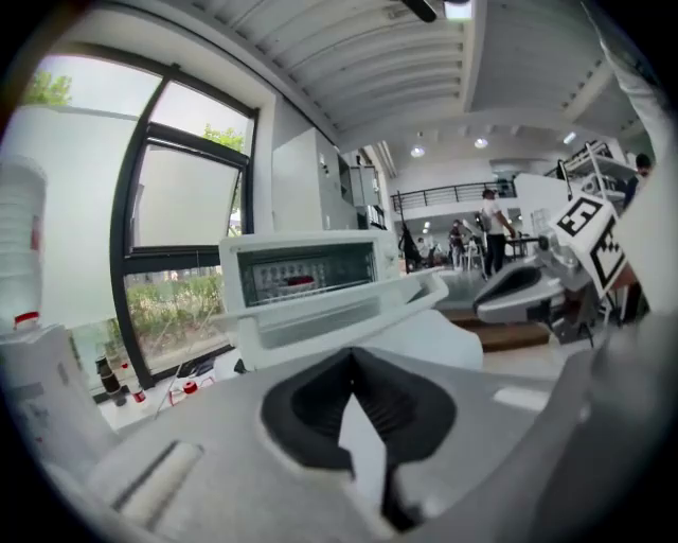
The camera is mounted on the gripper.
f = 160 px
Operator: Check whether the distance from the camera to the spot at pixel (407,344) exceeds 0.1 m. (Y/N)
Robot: Y
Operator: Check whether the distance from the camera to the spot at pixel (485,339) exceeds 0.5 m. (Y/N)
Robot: Y
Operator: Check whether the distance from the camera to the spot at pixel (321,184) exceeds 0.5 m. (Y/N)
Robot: Y
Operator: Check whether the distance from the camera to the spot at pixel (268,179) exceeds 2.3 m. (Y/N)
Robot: N
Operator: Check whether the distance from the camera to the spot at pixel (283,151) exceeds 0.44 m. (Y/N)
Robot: Y
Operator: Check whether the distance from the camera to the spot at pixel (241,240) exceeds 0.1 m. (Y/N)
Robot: Y
